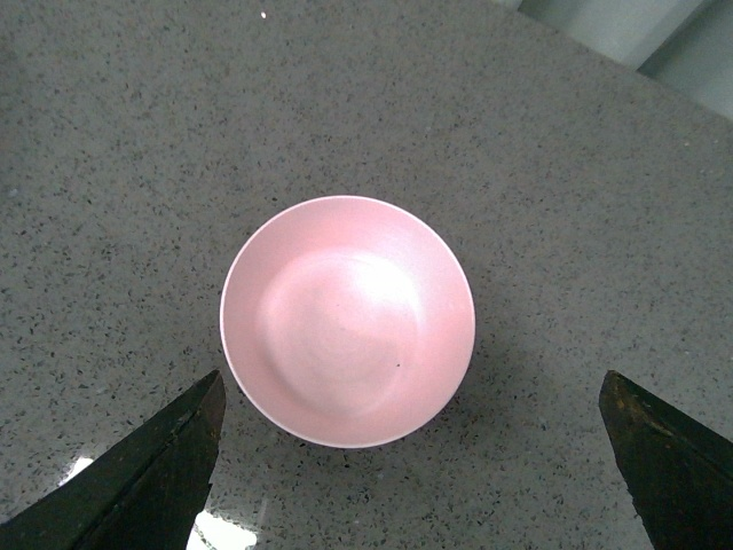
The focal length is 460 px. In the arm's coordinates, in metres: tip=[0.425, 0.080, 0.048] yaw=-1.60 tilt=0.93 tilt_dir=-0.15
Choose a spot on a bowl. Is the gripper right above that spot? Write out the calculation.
Bowl: pixel (344, 321)
Going straight down, the gripper lands at: (340, 428)
Error right in the image: about 0.003 m
Error up in the image: about 0.060 m
Image right, in the arm's axes = (cos(yaw), sin(yaw)) = (cos(-1.60), sin(-1.60)) = (-0.029, -1.000)
Image up, in the arm's axes = (-sin(yaw), cos(yaw)) = (1.000, -0.029)
Move = error right * image right + error up * image up = 0.003 * (-0.029, -1.000) + 0.060 * (1.000, -0.029) = (0.060, -0.005) m
Target = tip + move = (0.425, 0.080) + (0.060, -0.005) = (0.485, 0.075) m
Length of the move = sqrt(0.060^2 + (-0.005)^2) = 0.060 m
Lined up (within 0.02 m)? 0.060 >= 0.02, so no
